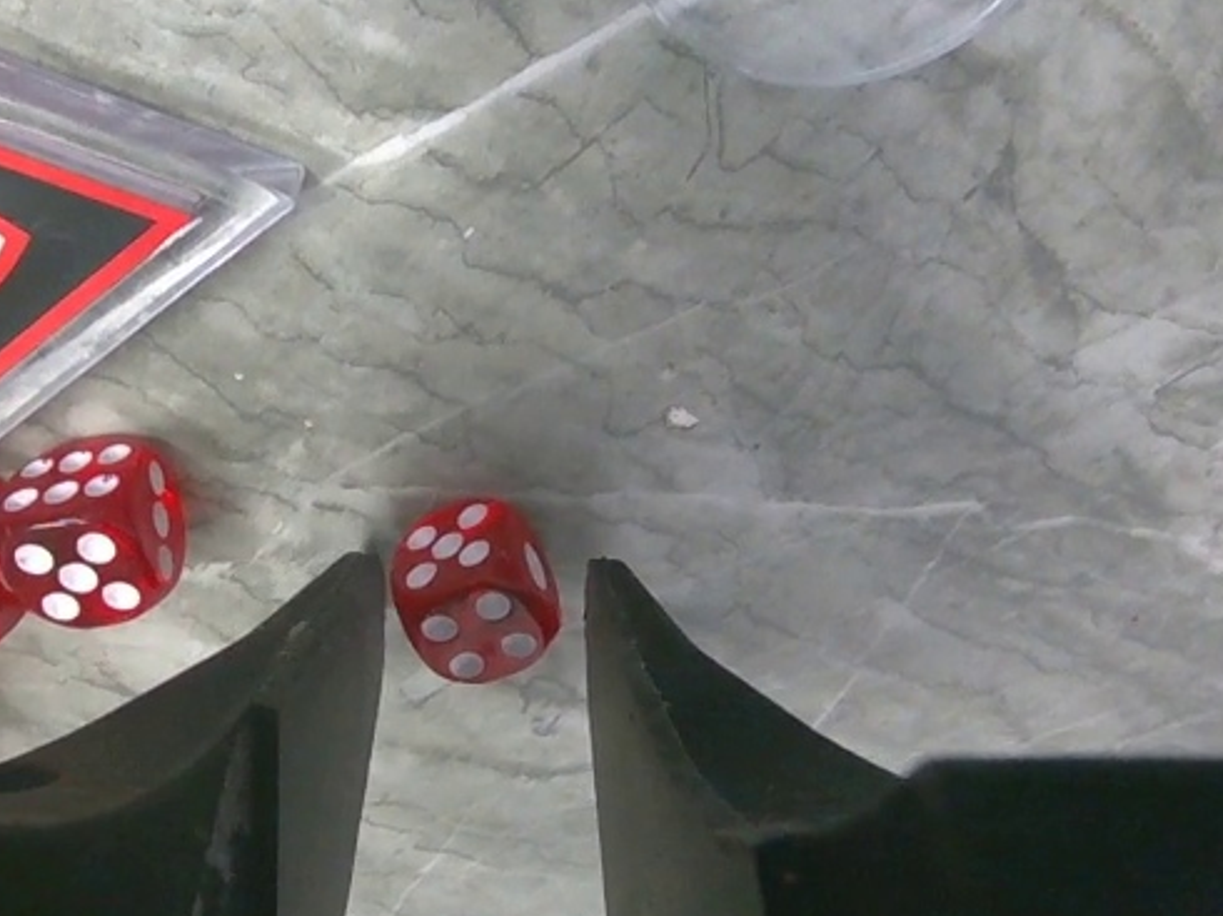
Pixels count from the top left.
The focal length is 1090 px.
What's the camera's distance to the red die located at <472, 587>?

Approx. 5.4 inches.

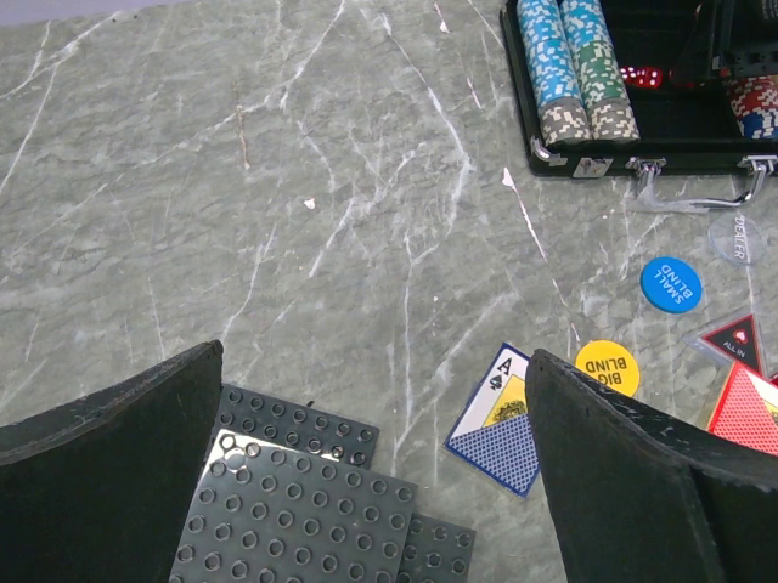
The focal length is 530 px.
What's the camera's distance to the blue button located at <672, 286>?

Approx. 17.1 inches.

